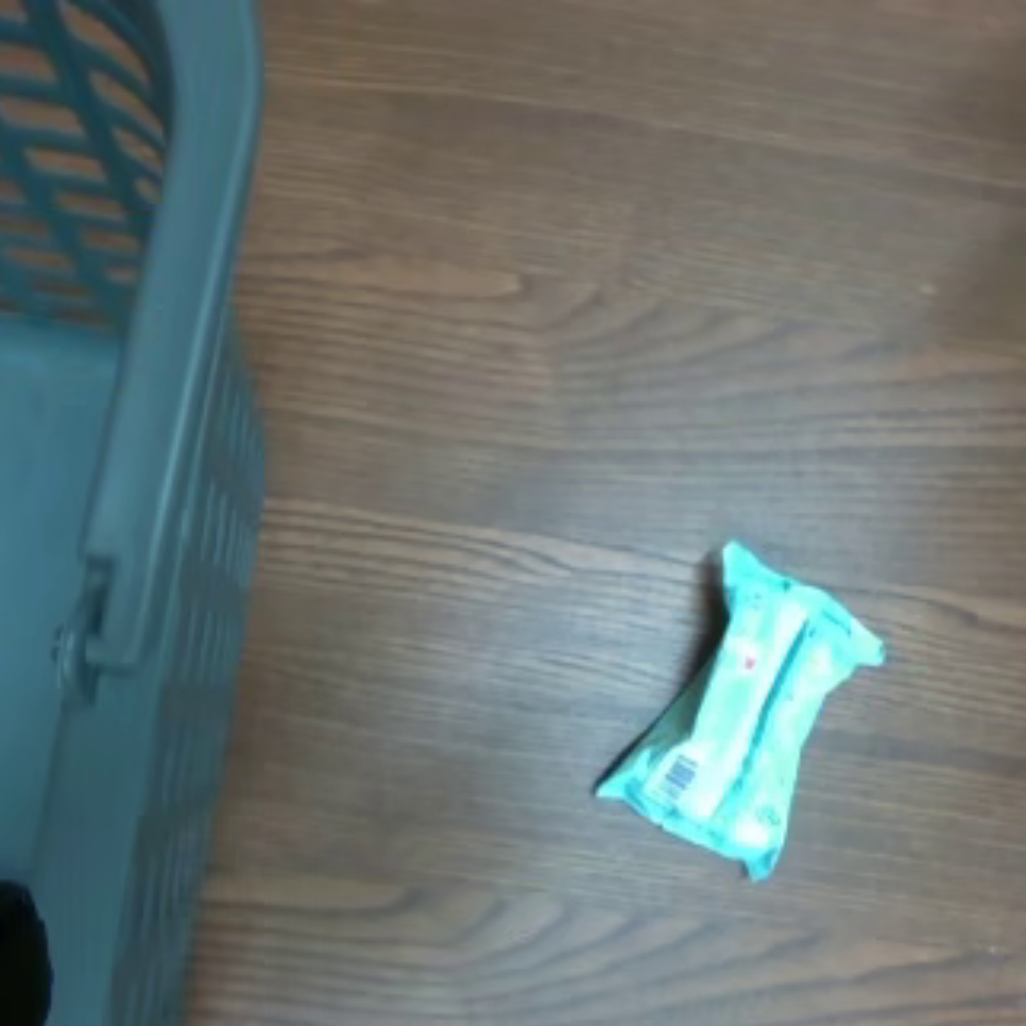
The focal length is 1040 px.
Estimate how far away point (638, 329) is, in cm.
49.4
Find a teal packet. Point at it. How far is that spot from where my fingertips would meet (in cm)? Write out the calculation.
Where the fingertips would meet: at (566, 943), depth ≈ 9.5 cm
Teal packet: at (708, 769), depth ≈ 44.2 cm
Forward = object depth - fingertip depth = 44.2 - 9.5 = 34.7 cm
Right of the fingertips ≈ 5.7 cm
Down from the fingertips ≈ 4.8 cm
Total distance = sqrt(forward^2 + right^2 + down^2) = sqrt(34.7^2 + 5.7^2 + 4.8^2) = 35.5 cm
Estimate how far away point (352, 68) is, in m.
0.497
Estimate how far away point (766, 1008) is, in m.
0.459
